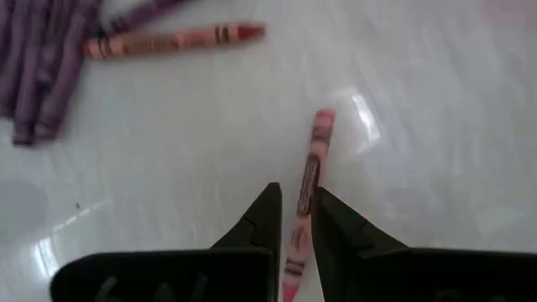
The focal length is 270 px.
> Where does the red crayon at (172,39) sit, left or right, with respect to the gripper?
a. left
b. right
a
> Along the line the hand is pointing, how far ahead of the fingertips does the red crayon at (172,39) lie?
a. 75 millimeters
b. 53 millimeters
a
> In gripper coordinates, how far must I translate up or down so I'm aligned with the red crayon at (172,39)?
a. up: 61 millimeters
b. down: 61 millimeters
a
